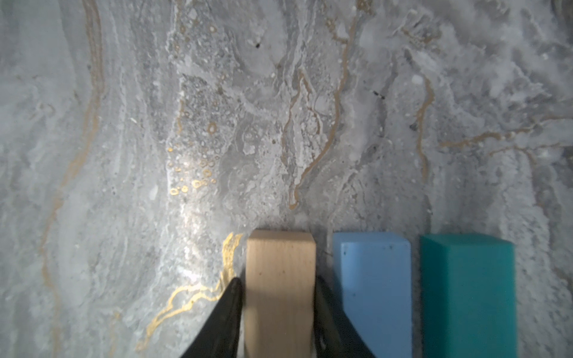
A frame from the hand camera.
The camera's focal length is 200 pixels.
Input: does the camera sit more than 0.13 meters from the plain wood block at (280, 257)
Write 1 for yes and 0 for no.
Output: 0
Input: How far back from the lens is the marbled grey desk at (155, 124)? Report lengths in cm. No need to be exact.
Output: 9 centimeters
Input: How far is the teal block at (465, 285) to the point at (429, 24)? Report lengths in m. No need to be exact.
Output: 0.11 meters
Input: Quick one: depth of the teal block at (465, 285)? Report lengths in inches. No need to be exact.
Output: 3 inches
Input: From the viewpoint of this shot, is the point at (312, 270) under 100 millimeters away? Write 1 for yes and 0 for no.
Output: 1
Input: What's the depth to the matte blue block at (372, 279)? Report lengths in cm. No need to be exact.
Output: 8 centimeters
